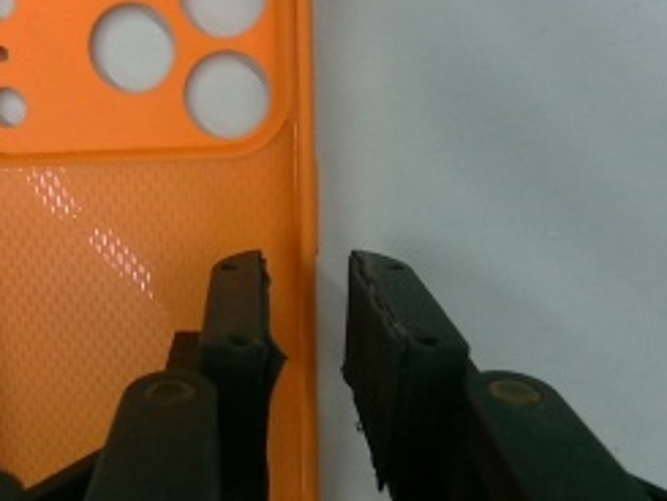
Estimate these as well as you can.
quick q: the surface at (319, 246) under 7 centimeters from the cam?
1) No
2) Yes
1)
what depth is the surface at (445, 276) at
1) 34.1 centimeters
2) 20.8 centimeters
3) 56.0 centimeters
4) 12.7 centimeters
4)
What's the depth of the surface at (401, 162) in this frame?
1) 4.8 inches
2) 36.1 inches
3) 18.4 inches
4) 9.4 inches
1)
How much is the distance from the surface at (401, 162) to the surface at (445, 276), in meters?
0.025 meters
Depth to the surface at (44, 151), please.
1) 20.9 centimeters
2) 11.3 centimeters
2)
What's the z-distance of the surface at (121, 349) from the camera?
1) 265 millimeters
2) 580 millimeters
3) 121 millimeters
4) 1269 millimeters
3)
